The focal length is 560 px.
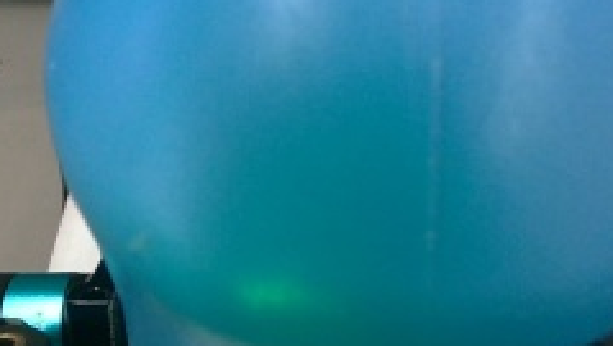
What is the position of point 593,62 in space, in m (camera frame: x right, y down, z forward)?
(0.022, -0.009, 0.048)

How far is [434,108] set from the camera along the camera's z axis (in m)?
0.045

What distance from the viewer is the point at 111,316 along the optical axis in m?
0.078

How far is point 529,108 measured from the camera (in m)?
0.047

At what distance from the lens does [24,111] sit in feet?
4.879

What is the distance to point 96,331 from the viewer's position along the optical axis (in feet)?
0.255

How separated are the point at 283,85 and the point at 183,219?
0.014m

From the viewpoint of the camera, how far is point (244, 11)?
0.144ft

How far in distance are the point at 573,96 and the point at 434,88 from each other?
0.45 inches

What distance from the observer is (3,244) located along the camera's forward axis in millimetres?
1132

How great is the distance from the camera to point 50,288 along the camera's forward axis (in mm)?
81

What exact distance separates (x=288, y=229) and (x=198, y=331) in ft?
0.044

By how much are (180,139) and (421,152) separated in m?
0.019

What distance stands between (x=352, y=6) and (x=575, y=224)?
2.5 cm

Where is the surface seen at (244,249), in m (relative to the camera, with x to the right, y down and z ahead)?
(-0.005, 0.006, 0.046)

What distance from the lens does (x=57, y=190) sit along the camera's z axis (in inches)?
49.95

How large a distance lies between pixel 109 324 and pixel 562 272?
0.059 meters

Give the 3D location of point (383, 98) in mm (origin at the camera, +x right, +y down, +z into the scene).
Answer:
(6, -6, 44)
